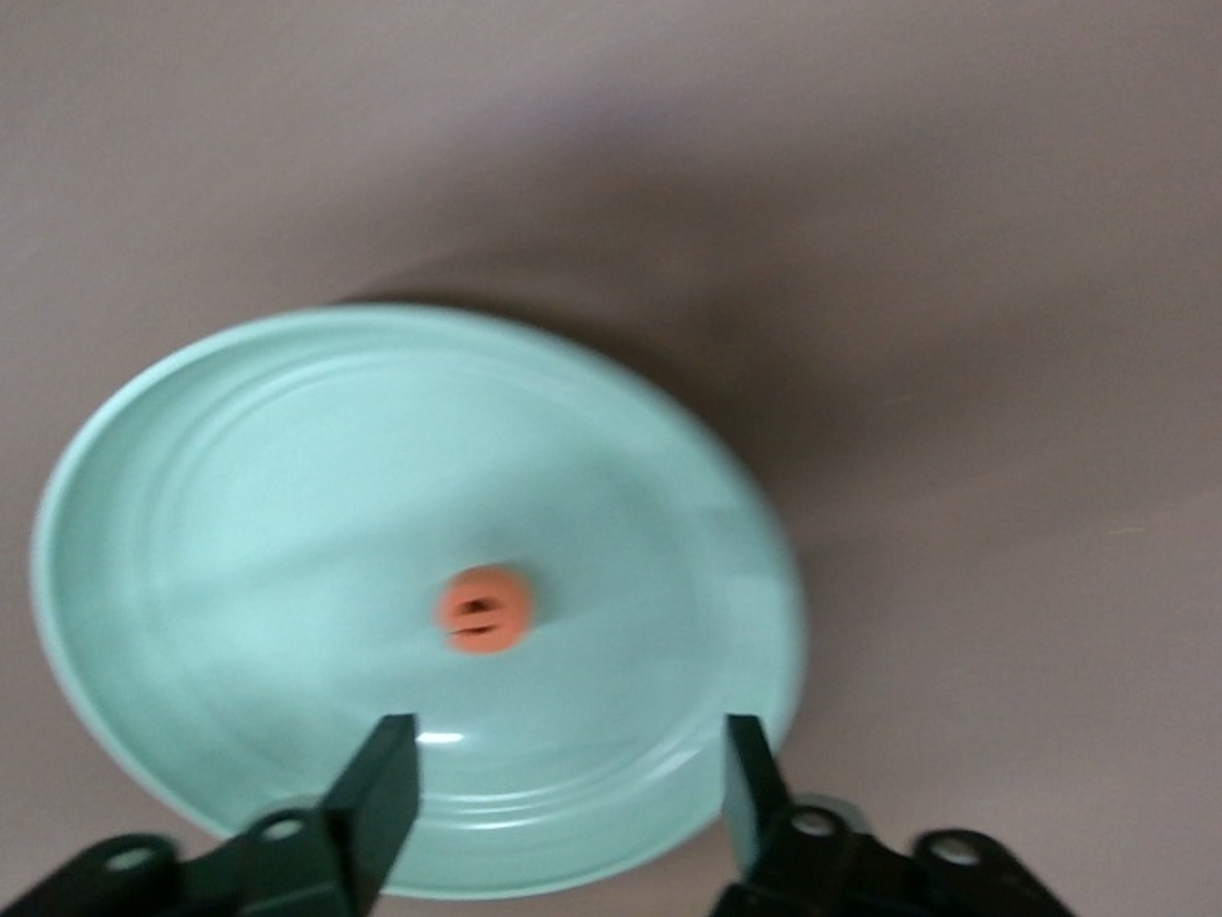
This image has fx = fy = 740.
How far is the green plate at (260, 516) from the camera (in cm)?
18.4
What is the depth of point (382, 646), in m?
0.22
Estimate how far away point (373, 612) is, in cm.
21.1
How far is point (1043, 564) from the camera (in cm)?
20.9
